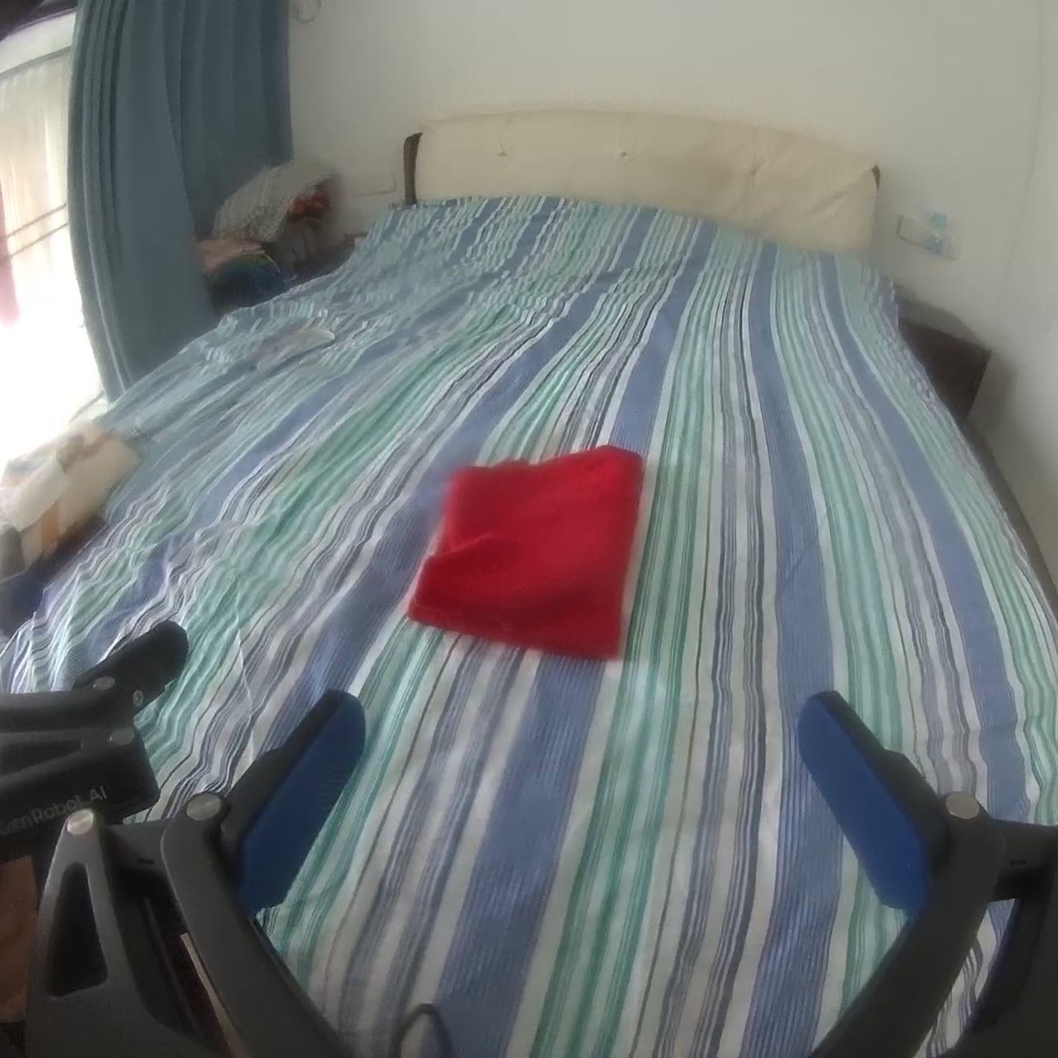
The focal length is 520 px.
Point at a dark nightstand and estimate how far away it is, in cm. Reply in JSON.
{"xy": [939, 340], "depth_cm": 118.7}
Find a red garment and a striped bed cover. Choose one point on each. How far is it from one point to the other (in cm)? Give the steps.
Red garment: at (527, 566), depth: about 45.0 cm
Striped bed cover: at (597, 860), depth: about 30.6 cm
Difference across the image: about 20.6 cm
Depth difference = 45.0 - 30.6 = 14.4 cm
Distance = sqrt(difference across the image^2 + depth difference^2) = sqrt(20.6^2 + 14.4^2) = 25.1 cm
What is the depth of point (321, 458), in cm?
61.8
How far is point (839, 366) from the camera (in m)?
0.852
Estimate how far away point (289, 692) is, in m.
0.383
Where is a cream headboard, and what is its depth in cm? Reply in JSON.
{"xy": [796, 189], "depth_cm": 119.1}
